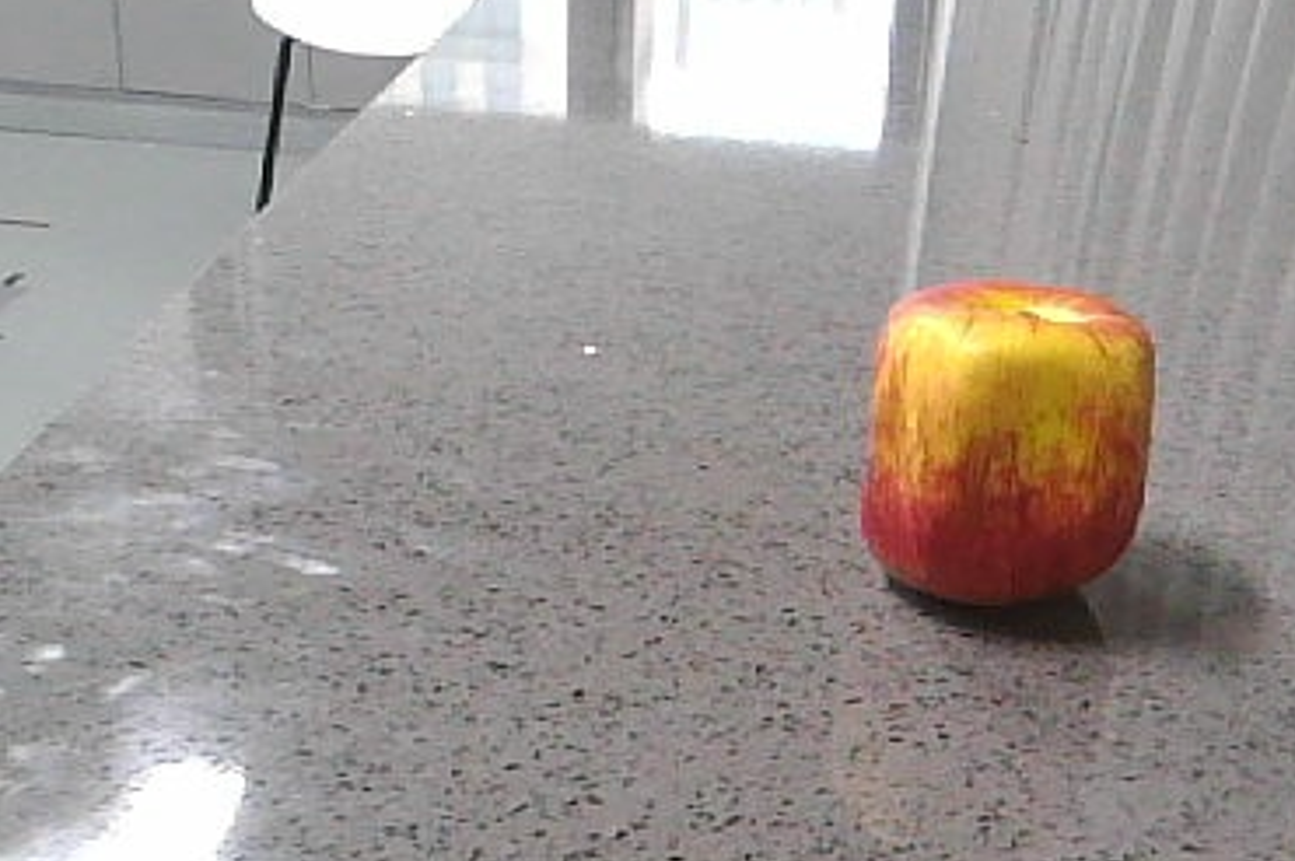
how wide would u say the apple is
Answer in centimetres. Return JSON.
Answer:
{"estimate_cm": 6.0}
